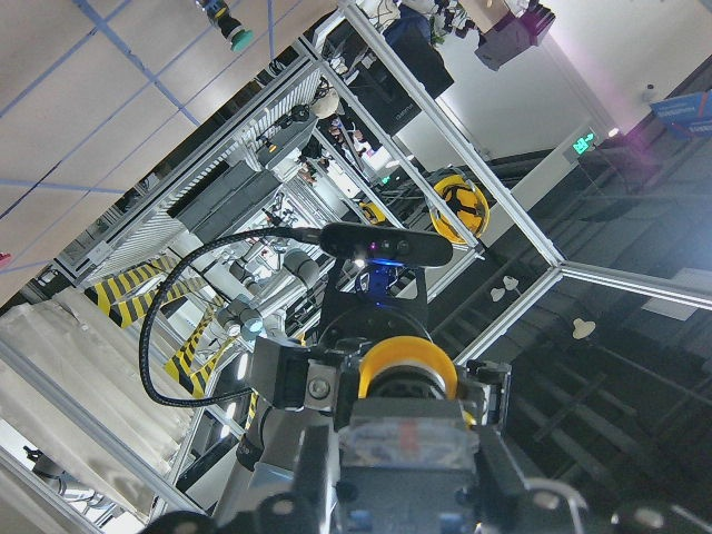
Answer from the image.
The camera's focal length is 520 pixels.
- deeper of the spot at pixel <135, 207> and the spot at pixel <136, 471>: the spot at pixel <135, 207>
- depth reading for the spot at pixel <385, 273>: 0.33 metres
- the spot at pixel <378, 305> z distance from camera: 0.31 metres
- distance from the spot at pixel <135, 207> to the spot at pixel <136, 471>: 0.97 metres
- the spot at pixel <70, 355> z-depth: 2.23 metres
